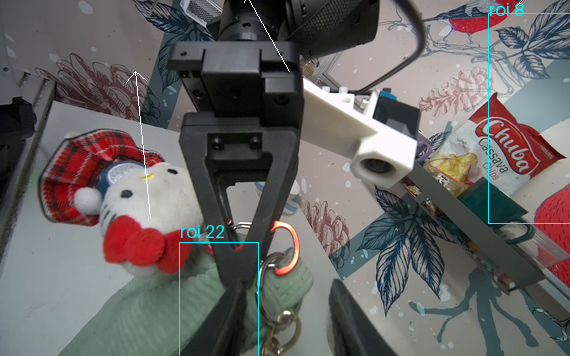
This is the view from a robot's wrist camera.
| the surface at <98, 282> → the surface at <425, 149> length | 65.9 centimetres |
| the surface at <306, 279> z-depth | 10.4 centimetres |
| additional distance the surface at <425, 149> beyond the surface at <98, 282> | 13.6 centimetres |
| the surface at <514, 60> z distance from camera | 48.8 centimetres |
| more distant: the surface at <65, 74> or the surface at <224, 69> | the surface at <65, 74> |
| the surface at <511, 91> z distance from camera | 48.9 centimetres |
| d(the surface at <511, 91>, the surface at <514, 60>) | 7.1 centimetres |
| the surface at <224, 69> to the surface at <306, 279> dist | 10.4 centimetres |
